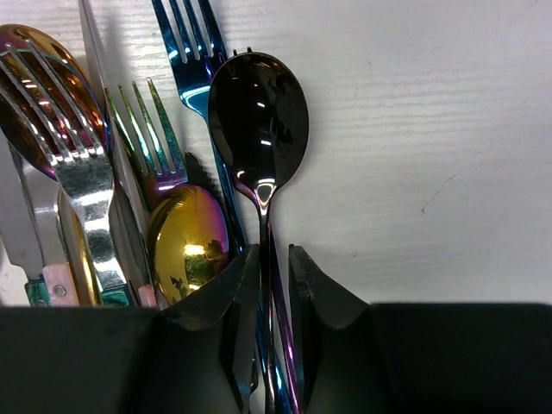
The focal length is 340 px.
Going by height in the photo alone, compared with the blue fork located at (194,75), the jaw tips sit lower.
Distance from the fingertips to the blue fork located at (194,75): 81 millimetres.
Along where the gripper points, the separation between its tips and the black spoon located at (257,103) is 30 millimetres.
